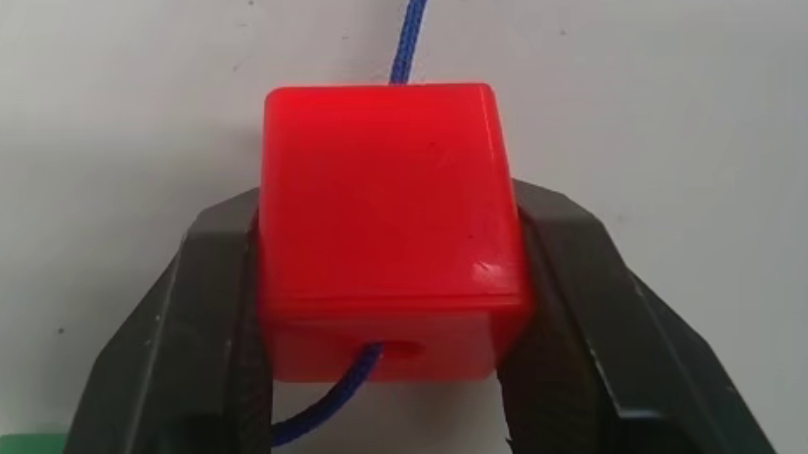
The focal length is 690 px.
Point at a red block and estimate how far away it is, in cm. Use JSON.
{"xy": [390, 220], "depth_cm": 7.6}
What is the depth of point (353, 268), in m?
0.074
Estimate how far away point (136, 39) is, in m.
0.122
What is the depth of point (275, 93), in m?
0.087
